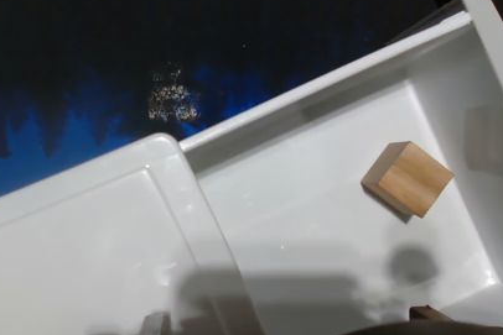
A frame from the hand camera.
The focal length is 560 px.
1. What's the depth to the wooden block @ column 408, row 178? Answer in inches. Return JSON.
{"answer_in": 12}
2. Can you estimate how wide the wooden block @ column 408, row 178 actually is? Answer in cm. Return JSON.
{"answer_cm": 4}
